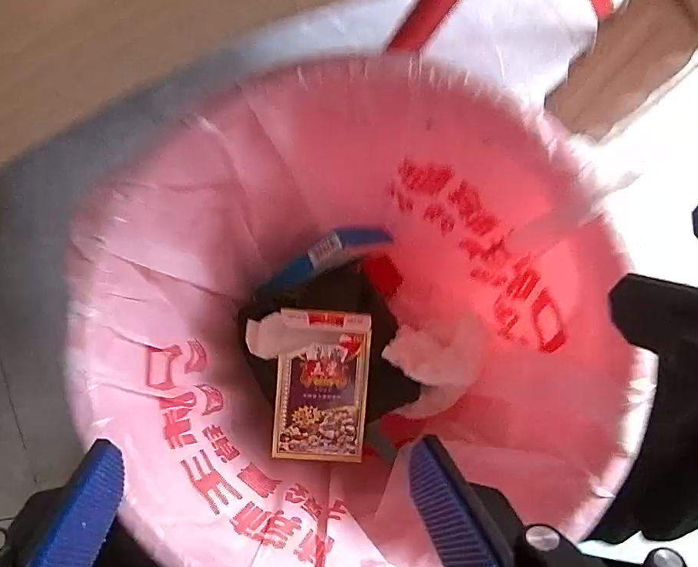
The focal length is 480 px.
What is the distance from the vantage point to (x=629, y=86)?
0.975 ft

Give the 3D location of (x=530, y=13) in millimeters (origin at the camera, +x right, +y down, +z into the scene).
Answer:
(254, -359, 527)

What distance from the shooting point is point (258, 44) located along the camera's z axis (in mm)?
496

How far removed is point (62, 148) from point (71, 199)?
0.230 ft

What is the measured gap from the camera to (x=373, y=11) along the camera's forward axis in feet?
1.68

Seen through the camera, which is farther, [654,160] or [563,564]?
[654,160]

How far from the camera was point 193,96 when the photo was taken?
48.5 centimetres

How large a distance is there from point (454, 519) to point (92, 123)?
0.55 meters

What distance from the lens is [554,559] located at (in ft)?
0.21

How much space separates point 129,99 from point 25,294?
257 mm

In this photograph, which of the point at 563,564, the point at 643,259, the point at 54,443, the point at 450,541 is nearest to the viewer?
the point at 563,564

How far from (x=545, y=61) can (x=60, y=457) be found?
2.425 feet

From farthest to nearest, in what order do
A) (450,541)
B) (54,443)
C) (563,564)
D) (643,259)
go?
1. (643,259)
2. (54,443)
3. (450,541)
4. (563,564)

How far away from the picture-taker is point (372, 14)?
511 mm

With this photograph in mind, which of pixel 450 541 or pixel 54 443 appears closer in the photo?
pixel 450 541

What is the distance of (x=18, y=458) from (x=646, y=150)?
0.84m

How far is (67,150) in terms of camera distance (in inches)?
18.47

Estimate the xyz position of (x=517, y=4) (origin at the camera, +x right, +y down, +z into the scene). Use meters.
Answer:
(0.240, -0.373, 0.529)

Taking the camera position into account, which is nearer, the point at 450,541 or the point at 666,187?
the point at 450,541

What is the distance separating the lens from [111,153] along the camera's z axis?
472mm

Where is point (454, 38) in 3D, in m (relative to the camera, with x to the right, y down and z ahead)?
(0.136, -0.293, 0.509)

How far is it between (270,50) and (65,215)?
0.985ft

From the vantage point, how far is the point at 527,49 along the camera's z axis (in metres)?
0.52
